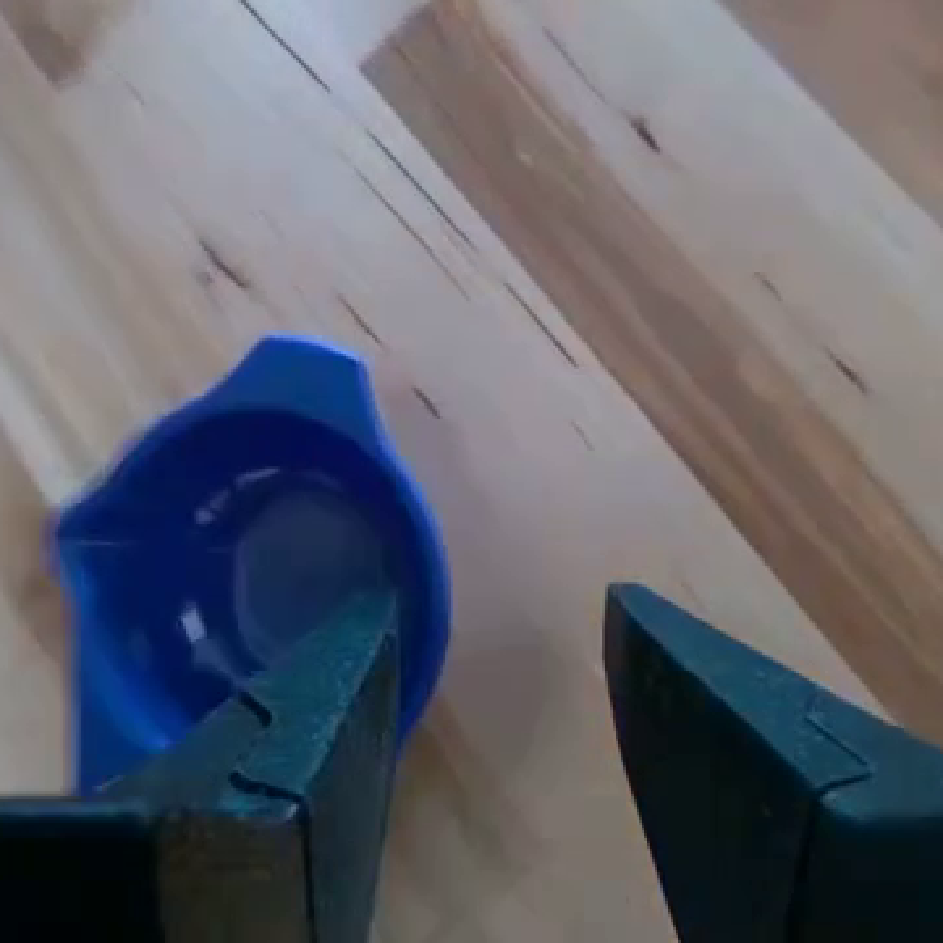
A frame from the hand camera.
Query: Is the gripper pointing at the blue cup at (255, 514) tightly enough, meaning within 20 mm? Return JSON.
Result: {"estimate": false}
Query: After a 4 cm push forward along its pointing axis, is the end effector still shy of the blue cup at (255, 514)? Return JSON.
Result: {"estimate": false}
